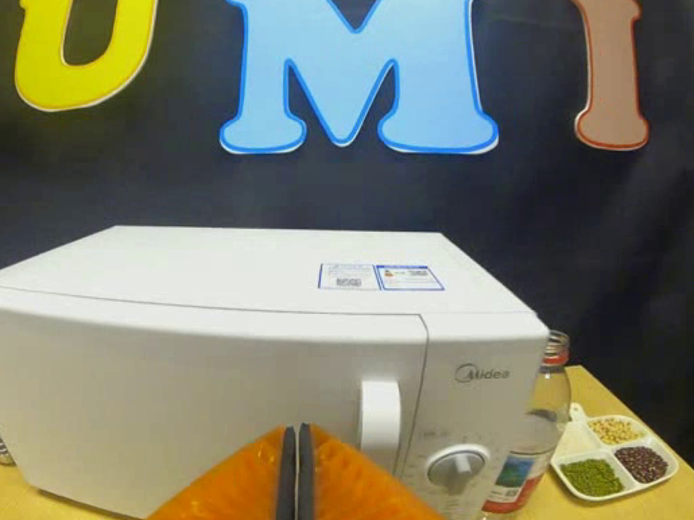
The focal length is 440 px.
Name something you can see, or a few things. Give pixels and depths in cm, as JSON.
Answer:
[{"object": "microwave", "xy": [244, 360], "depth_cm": 21.2}, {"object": "divided dish", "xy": [611, 454], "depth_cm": 36.8}, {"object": "bottle", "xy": [534, 434], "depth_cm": 26.5}]

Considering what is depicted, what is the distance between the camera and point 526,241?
0.554m

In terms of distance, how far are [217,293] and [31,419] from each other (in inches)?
7.23

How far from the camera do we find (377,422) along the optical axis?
0.663 ft

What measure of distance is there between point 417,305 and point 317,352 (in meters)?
0.067

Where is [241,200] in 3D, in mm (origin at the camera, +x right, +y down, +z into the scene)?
(-137, -91, 563)

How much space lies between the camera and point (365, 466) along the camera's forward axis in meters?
0.115

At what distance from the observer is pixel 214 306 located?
0.228 m

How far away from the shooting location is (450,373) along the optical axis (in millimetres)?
215

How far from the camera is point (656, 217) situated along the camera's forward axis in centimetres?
54.0

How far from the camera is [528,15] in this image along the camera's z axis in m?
0.480

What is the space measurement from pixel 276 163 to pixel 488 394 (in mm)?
430

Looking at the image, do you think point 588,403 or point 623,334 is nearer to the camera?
point 588,403

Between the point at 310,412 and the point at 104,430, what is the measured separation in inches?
5.50

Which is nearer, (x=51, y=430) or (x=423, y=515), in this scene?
(x=423, y=515)

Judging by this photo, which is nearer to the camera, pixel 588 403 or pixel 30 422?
pixel 30 422

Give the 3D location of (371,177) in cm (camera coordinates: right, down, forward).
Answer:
(3.1, -11.8, 54.3)

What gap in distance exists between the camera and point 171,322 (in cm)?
20.9
